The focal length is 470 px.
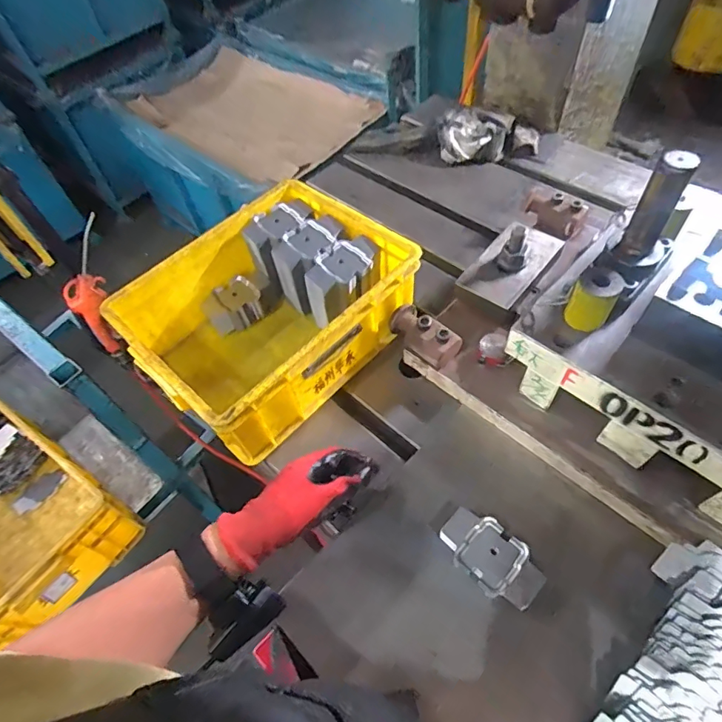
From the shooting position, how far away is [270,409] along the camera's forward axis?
0.55 meters

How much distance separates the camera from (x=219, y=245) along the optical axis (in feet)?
2.27

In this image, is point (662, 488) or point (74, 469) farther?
point (74, 469)

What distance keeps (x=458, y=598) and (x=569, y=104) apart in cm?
98.5

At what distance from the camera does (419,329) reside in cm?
60.9

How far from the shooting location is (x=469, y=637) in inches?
18.18

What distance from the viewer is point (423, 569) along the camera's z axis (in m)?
0.50

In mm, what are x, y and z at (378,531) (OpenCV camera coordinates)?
(19, 194, 528)

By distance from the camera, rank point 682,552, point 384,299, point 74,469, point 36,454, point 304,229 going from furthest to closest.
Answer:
point 36,454 > point 74,469 > point 304,229 > point 384,299 > point 682,552

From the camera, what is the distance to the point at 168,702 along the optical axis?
24.7 centimetres

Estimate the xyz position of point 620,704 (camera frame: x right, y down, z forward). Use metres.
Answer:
(0.230, 0.305, 0.410)

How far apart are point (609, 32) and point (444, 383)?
0.82 m

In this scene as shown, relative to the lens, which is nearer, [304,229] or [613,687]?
[613,687]

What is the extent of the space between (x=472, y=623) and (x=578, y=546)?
14.1 centimetres

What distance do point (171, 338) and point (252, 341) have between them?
12.3cm

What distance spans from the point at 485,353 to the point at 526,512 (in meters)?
0.20

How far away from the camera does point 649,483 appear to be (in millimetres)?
511

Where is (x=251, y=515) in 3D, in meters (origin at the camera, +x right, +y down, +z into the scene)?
(-0.104, 0.146, 0.438)

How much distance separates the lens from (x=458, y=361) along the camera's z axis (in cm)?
61.4

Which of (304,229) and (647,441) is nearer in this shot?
(647,441)

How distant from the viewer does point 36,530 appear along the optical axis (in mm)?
1199

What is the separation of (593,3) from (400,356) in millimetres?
765

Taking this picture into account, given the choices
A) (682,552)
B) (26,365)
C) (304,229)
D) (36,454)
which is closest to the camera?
(682,552)
